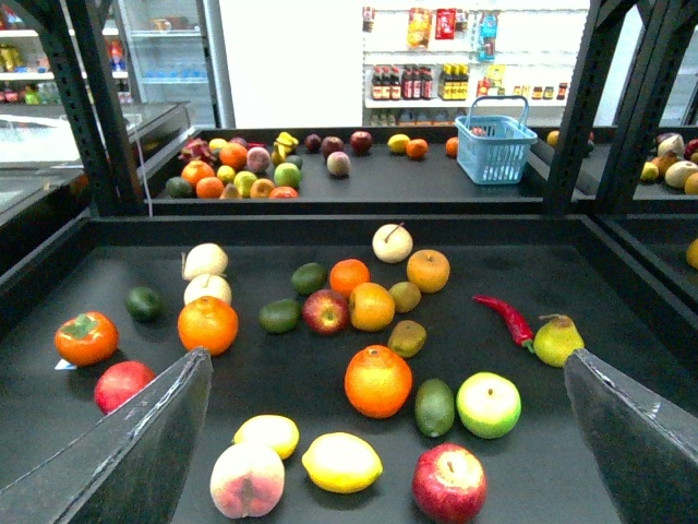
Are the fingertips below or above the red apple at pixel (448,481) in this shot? The fingertips appear above the red apple at pixel (448,481) in the shot.
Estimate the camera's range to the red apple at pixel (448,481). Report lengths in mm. The red apple at pixel (448,481) sits about 469 mm away.
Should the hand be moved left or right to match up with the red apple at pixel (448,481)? Right.
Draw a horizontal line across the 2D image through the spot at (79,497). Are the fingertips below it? No.
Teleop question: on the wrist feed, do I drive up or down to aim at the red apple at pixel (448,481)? Move the hand down.
